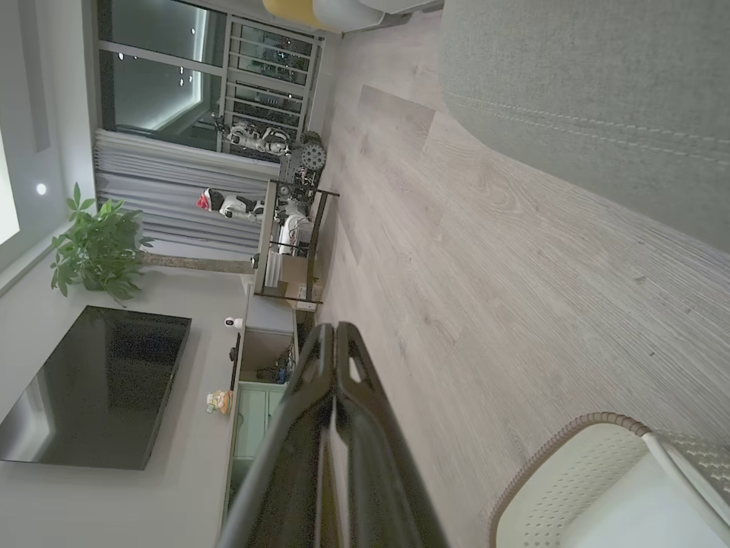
Question: How far from the camera would you say the leafy potted plant at pixel (97, 251) is? I need it in feet. Answer in JSON.
Answer: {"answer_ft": 9}

Question: Between the flat black television at pixel (90, 388) and the leafy potted plant at pixel (97, 251), what's the distance? I need it in feet. Answer in JSON.
Answer: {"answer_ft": 4}

Question: What's the camera depth reading for the flat black television at pixel (90, 388)? I need it in feet. Answer in JSON.
Answer: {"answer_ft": 7}

Question: What depth does the camera see pixel (2, 90) at? I need it in feet. Answer in JSON.
Answer: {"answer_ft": 9}

Question: Does pixel (528, 454) appear deeper in the image than pixel (161, 313)? Answer in JSON.
Answer: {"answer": false}

Question: is pixel (407, 417) more distant from the lens than pixel (88, 479)
Answer in JSON.
Answer: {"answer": false}

